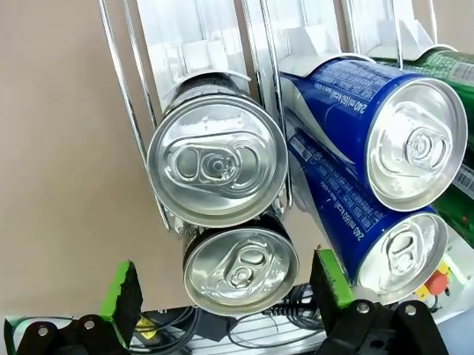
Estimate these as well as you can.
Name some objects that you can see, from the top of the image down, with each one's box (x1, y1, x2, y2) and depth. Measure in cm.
- blue soda can: [281, 58, 467, 211], 9.4 cm
- blue soda can: [287, 115, 448, 304], 11.3 cm
- red button: [425, 270, 448, 295], 38.3 cm

